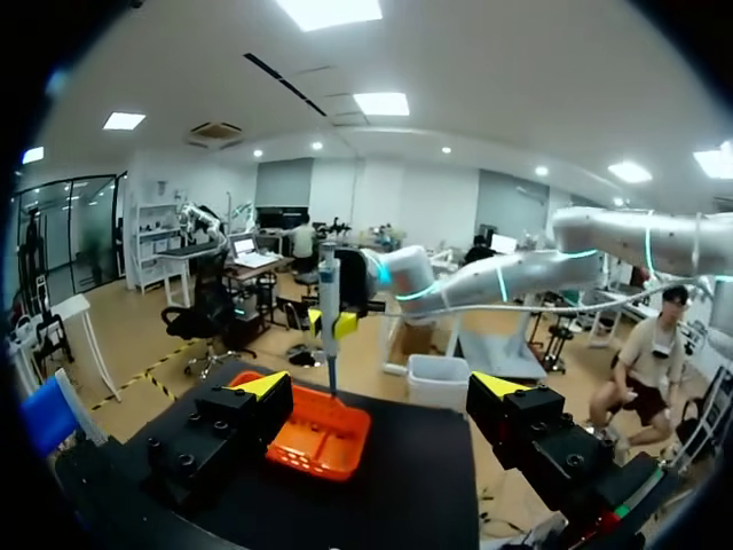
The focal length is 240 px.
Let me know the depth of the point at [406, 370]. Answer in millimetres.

1835 millimetres

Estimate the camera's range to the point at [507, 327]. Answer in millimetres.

3008 millimetres

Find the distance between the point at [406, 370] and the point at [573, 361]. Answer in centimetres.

206.3 centimetres

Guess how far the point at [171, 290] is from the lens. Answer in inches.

116.2 inches

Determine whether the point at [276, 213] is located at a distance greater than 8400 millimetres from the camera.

No

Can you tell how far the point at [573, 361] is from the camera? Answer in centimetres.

205.2 centimetres

